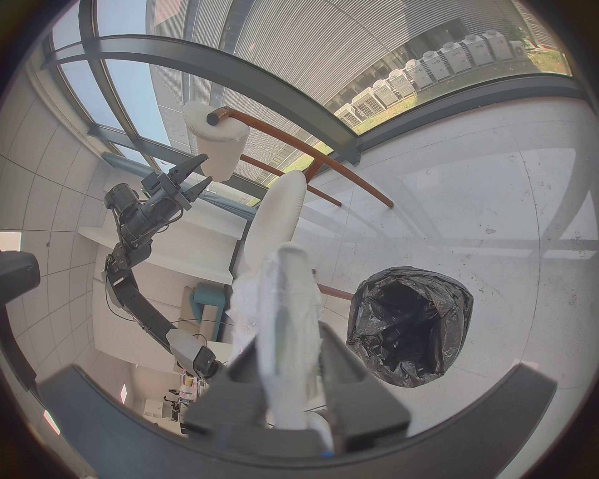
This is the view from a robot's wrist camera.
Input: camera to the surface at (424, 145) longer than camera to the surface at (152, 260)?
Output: no
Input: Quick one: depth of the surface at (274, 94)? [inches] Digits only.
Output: 24.8
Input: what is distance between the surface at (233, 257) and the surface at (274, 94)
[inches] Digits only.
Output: 113.3
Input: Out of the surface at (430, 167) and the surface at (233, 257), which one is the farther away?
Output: surface at (233, 257)
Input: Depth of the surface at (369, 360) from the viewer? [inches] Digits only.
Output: 10.9
